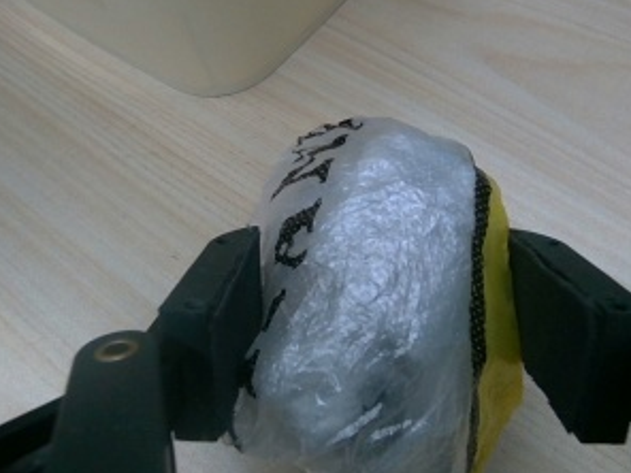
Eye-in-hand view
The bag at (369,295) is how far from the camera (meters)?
Roughly 0.073m
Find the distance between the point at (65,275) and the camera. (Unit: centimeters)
Roughly 14.3cm
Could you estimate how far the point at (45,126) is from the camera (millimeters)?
Roughly 165mm
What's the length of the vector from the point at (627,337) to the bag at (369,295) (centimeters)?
Roughly 3.8cm
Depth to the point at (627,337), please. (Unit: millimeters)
Roughly 64mm
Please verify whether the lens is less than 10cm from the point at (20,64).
No
